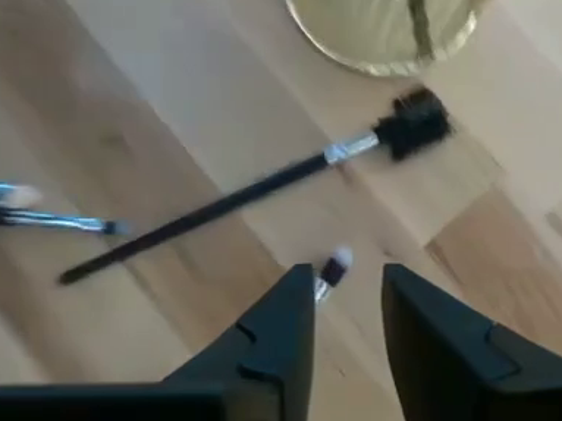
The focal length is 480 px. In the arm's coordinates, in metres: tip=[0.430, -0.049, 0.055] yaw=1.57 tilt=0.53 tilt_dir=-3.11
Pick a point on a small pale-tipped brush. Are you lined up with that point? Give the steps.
Small pale-tipped brush: pixel (332, 269)
Where the gripper would land: (344, 281)
Error right in the image ≈ -0.004 m
Error up in the image ≈ 0.004 m
Image right, in the arm's axes = (cos(yaw), sin(yaw)) = (cos(1.57), sin(1.57)) = (0.001, 1.000)
Image up, in the arm's axes = (-sin(yaw), cos(yaw)) = (-1.000, 0.001)
Move = error right * image right + error up * image up = -0.004 * (0.001, 1.000) + 0.004 * (-1.000, 0.001) = (-0.004, -0.004) m
Target = tip + move = (0.430, -0.049) + (-0.004, -0.004) = (0.426, -0.053) m
Length of the move = sqrt((-0.004)^2 + (-0.004)^2) = 0.006 m
Lined up (within 0.02 m)? 0.006 < 0.02, so yes
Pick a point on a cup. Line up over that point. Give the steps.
Cup: pixel (396, 2)
Where the gripper would land: (344, 281)
Error right in the image ≈ 0.020 m
Error up in the image ≈ 0.102 m
Image right, in the arm's axes = (cos(yaw), sin(yaw)) = (cos(1.57), sin(1.57)) = (0.001, 1.000)
Image up, in the arm's axes = (-sin(yaw), cos(yaw)) = (-1.000, 0.001)
Move = error right * image right + error up * image up = 0.020 * (0.001, 1.000) + 0.102 * (-1.000, 0.001) = (-0.102, 0.020) m
Target = tip + move = (0.430, -0.049) + (-0.102, 0.020) = (0.328, -0.029) m
Length of the move = sqrt((-0.102)^2 + 0.020^2) = 0.104 m
Already lined up (within 0.02 m)? 0.104 >= 0.02, so no
